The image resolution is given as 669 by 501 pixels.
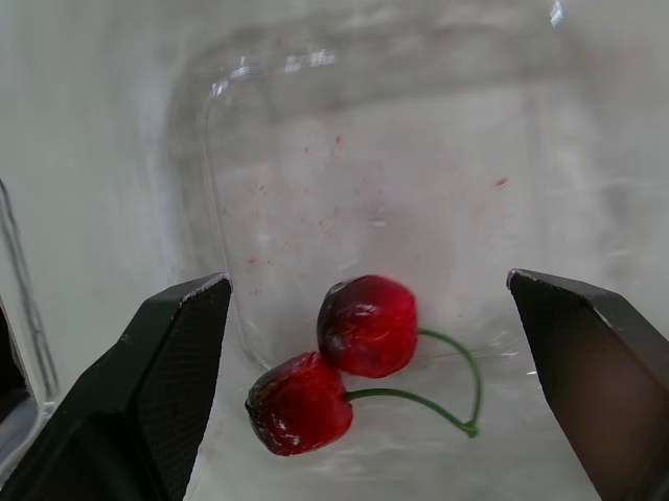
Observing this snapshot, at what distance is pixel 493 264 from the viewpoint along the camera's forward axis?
0.129 metres

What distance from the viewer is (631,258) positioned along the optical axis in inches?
4.96

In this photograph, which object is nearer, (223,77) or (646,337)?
(646,337)

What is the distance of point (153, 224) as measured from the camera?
5.25 inches

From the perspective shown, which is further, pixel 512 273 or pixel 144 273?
pixel 144 273

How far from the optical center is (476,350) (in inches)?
5.19

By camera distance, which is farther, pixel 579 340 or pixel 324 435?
pixel 324 435

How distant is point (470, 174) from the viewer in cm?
12.6

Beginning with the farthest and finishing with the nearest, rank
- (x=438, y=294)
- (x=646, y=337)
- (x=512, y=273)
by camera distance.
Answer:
1. (x=438, y=294)
2. (x=512, y=273)
3. (x=646, y=337)

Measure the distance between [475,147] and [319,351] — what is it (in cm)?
8.0

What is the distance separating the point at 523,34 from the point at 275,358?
126mm

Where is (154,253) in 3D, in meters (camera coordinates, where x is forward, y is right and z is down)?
(0.134, -0.060, 0.001)

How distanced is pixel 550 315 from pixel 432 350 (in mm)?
55

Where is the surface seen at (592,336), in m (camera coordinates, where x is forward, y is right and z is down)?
(0.071, 0.044, 0.015)

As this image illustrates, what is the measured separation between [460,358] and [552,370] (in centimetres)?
5.1

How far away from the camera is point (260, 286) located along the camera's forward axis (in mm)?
135

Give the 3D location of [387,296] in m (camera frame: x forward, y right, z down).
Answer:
(0.118, 0.014, 0.014)

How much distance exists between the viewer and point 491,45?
0.118 m

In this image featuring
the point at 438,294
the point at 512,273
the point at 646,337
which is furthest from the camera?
the point at 438,294

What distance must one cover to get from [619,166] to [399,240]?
2.73 inches

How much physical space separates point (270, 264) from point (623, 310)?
3.75 inches

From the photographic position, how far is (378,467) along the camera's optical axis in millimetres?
133

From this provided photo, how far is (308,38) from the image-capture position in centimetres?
12.1
